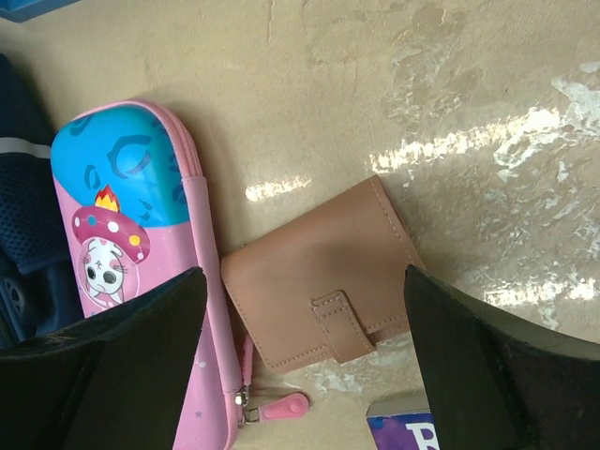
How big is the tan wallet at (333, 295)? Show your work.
Real size ≈ 8.0 cm
Edge pixels: (294, 219), (364, 355)
Apparent size = √((364 - 294)² + (355 - 219)²) = 153 px
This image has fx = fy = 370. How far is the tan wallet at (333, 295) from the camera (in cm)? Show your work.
Depth = focal length · real size / apparent size = 370 · 8.0 / 153 = 19.3 cm
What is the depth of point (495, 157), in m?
0.175
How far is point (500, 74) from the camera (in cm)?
17.0
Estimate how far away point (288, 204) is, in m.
0.214
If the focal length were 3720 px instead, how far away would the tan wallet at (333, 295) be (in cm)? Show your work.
Depth = focal length · real size / apparent size = 3720 · 8.0 / 153 = 194.5 cm
